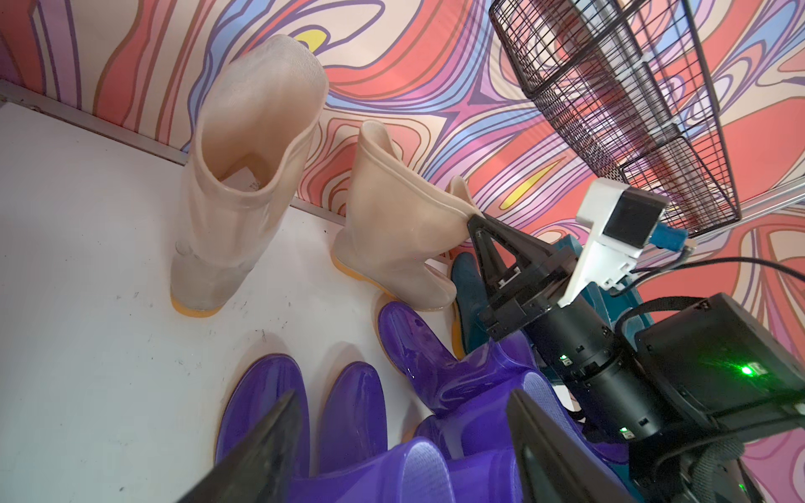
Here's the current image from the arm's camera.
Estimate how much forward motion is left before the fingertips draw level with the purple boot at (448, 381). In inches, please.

8.5

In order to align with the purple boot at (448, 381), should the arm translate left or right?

right

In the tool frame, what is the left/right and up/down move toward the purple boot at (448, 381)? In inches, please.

right: 2.5, down: 10.0

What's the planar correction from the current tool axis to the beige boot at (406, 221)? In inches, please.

right: 0.1, down: 1.3

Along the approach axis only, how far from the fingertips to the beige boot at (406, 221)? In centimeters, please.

23.9

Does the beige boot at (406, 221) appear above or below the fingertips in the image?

above

